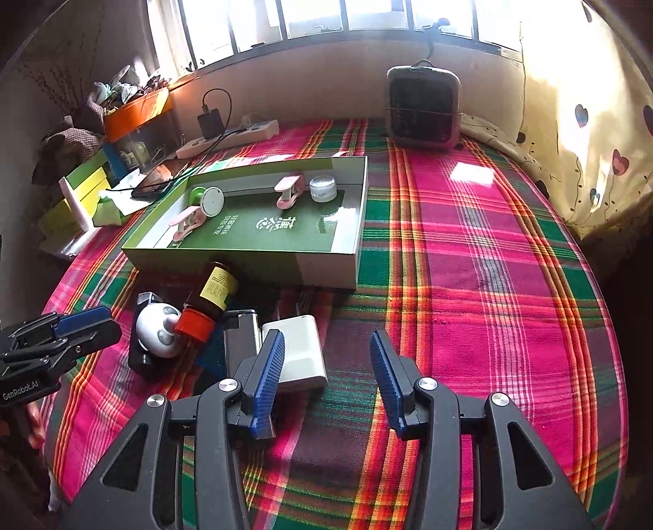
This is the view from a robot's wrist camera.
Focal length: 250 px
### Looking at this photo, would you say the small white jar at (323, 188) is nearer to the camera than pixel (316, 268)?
No

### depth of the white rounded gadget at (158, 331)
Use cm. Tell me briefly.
14.4 cm or so.

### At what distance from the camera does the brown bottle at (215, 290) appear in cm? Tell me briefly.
15.9 cm.

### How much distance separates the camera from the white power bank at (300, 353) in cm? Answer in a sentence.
The camera is 13.1 cm from the white power bank at (300, 353).

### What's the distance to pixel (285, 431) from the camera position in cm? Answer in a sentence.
I'd say 11.8 cm.

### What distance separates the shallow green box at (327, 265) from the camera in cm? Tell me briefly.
Roughly 16.3 cm from the viewpoint.

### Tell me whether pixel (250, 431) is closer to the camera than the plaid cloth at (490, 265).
Yes

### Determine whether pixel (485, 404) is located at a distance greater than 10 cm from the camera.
No

